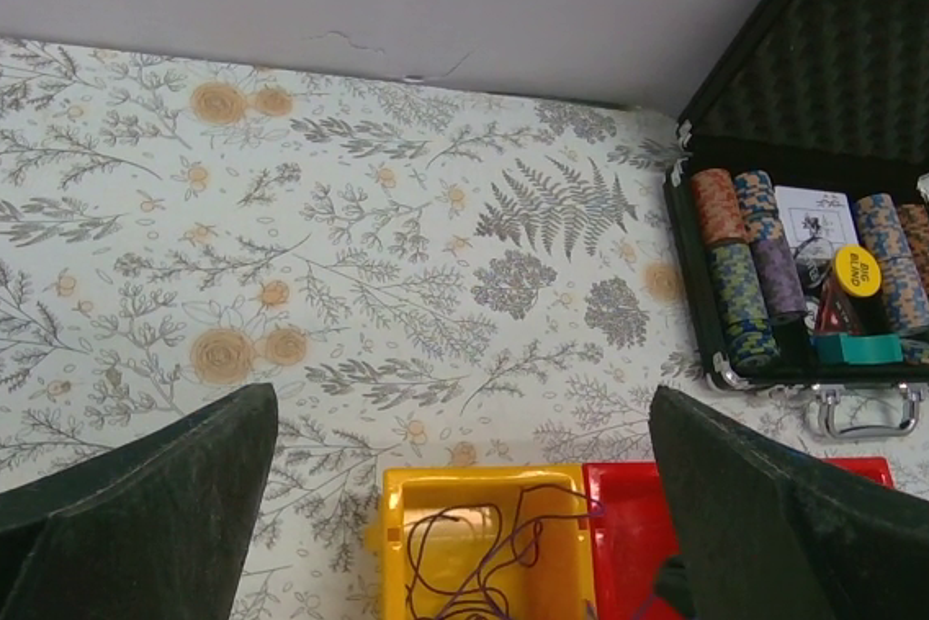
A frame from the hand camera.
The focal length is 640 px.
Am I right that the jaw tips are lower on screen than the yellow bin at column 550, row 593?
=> No.
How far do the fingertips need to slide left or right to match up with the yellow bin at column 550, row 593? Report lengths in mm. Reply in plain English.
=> Lining my fingers up with the yellow bin takes a sideways move of 50 millimeters right.
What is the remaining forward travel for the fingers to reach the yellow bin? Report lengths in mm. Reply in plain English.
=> The forward distance from the fingertips along the approach axis to the yellow bin is 42 millimeters.
